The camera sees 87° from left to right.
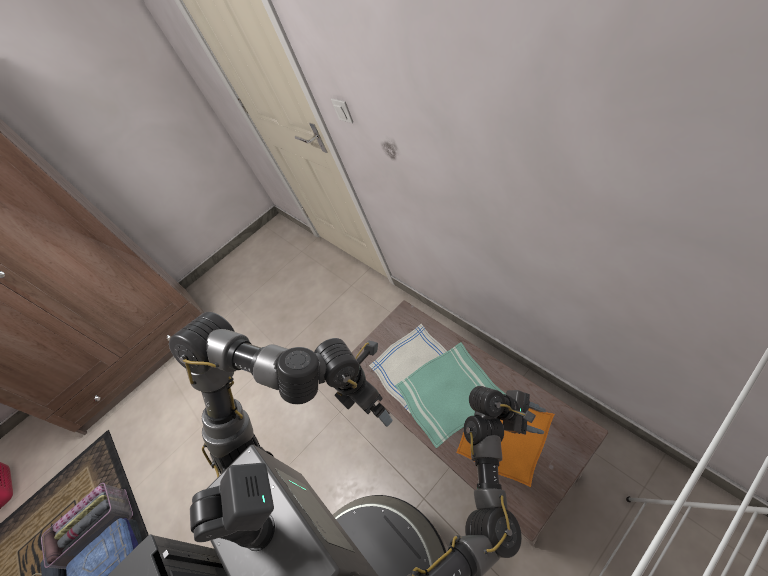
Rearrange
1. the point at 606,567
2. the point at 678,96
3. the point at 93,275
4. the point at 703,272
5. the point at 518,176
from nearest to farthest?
1. the point at 678,96
2. the point at 703,272
3. the point at 518,176
4. the point at 606,567
5. the point at 93,275

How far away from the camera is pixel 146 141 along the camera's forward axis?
2553 mm

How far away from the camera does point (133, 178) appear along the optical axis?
259.3 centimetres

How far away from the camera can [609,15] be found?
69.1 centimetres

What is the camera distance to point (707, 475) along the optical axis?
4.787 ft

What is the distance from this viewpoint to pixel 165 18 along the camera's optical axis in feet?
7.187

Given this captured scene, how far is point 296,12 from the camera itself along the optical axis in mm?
1317

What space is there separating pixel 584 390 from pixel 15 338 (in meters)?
2.736

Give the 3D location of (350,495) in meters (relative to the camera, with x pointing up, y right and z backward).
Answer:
(-0.936, -0.151, -1.818)

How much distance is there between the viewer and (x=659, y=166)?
2.662 feet

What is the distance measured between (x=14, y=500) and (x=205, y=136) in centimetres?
250.5

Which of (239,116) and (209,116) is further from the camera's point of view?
(209,116)

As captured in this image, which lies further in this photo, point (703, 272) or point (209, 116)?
point (209, 116)

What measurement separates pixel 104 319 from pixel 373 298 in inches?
60.52

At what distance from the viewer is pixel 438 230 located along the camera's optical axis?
1.652 m

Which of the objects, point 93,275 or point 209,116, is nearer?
point 93,275

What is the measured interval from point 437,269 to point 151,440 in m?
1.919

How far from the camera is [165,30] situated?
7.617 feet

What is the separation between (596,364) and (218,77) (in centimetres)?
236.0

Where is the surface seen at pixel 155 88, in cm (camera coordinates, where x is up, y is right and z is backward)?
(122.0, -139.7, -246.6)

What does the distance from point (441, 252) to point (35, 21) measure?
232.9cm

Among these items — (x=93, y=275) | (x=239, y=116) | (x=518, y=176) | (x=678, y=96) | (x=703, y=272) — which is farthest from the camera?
(x=239, y=116)

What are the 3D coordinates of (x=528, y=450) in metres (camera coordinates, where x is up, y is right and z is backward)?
(-0.506, 0.450, -1.255)
